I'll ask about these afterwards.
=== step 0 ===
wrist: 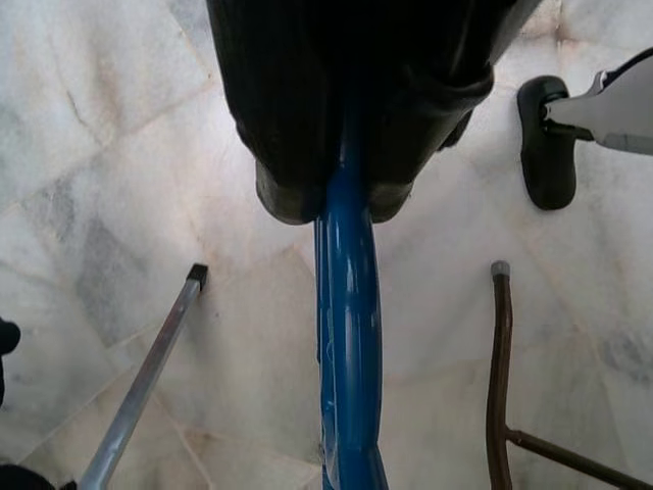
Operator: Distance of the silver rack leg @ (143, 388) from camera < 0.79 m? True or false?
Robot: True
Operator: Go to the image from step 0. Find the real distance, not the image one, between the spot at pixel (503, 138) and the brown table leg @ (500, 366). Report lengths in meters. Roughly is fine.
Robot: 0.33
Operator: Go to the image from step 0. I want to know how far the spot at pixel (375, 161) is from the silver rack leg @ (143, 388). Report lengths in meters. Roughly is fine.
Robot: 0.46
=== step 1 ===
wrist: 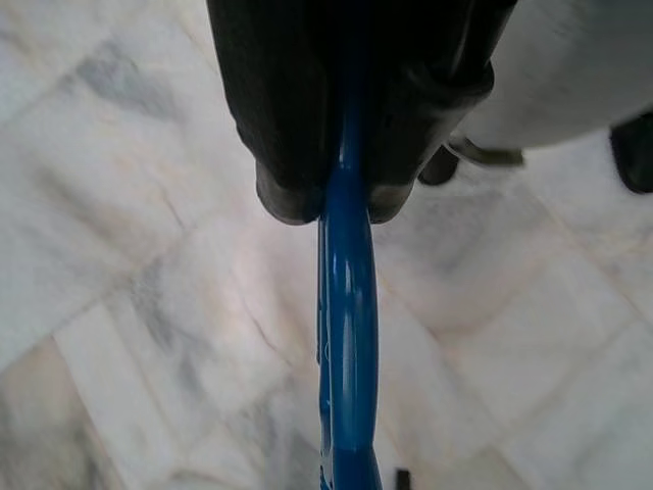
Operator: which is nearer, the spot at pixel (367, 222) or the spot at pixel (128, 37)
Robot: spot at pixel (367, 222)
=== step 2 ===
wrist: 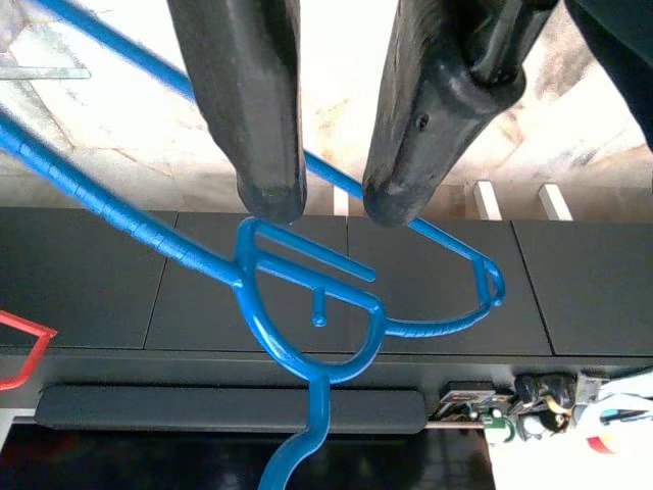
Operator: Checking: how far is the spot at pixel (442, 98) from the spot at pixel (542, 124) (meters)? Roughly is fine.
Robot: 1.09
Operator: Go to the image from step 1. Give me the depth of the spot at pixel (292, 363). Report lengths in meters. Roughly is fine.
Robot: 0.65
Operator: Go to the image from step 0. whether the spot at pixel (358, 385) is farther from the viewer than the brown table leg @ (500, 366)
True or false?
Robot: False
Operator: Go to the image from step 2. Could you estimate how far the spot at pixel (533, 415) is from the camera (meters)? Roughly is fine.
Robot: 0.98
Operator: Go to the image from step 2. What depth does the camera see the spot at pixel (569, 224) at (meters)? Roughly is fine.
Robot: 0.92
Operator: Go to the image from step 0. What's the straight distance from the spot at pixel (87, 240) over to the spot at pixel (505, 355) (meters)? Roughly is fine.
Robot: 0.62
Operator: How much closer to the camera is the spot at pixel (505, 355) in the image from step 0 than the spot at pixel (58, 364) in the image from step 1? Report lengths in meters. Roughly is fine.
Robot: 0.19
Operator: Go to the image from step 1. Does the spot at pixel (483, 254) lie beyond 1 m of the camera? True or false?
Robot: False
